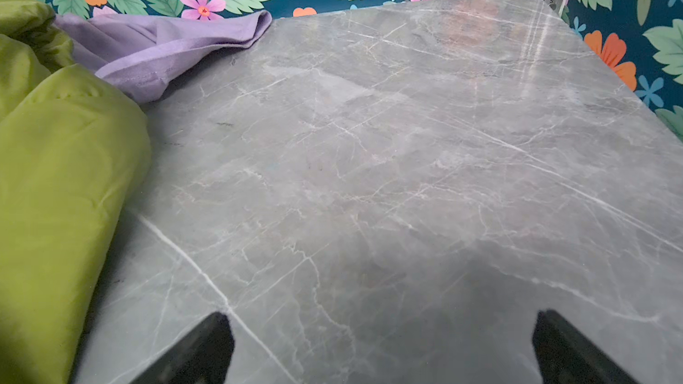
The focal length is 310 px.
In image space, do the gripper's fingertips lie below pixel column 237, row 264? Yes.
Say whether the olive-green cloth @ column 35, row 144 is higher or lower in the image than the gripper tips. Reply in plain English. The olive-green cloth @ column 35, row 144 is higher in the image.
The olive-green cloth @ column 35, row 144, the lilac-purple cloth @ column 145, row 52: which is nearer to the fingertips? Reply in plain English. Comparing distances from the fingertips to the olive-green cloth @ column 35, row 144 and to the lilac-purple cloth @ column 145, row 52, the shorter one belongs to the olive-green cloth.
